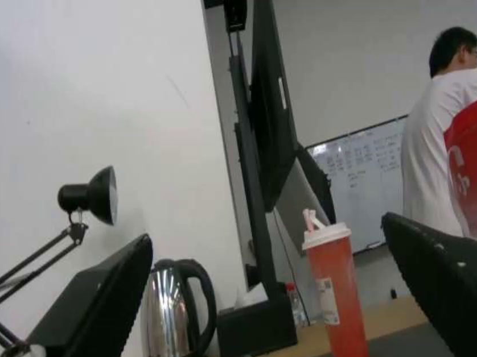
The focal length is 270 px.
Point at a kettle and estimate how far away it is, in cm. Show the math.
Position in the image: (175, 345)
Endpoints: (140, 324), (215, 322)
Apparent span = sqrt((215 - 140)^2 + (324 - 322)^2) = 75 px
Real span: about 20.0 cm
Depth = focal length * real span / apparent span = 270 * 20.0 / 75 = 72.0 cm
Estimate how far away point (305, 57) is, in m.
2.880
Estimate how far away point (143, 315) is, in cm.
73.8
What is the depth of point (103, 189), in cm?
69.8
